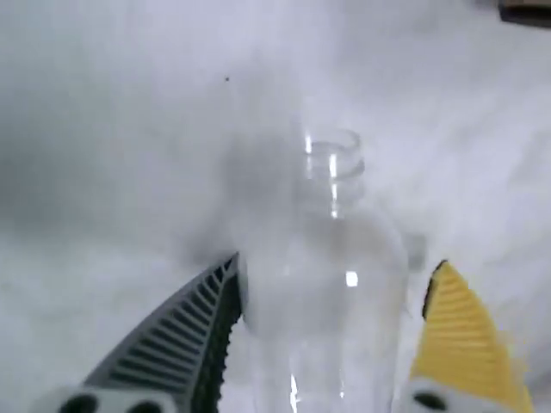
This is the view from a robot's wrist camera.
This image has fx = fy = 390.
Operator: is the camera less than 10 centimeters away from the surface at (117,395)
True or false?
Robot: true
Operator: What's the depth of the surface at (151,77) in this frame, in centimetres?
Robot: 10.2 centimeters
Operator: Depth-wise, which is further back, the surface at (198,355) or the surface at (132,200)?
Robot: the surface at (132,200)
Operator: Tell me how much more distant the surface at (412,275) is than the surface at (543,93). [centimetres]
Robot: 2.2 centimeters
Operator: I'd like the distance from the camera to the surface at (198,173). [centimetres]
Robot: 11.4 centimeters
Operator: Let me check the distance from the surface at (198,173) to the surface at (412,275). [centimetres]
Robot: 7.5 centimeters
